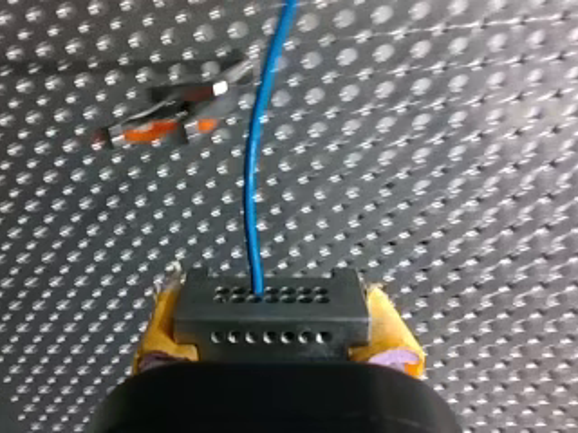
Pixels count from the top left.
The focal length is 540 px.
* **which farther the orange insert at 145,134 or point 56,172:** point 56,172
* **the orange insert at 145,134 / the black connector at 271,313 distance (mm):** 85
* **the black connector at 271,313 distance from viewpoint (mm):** 114
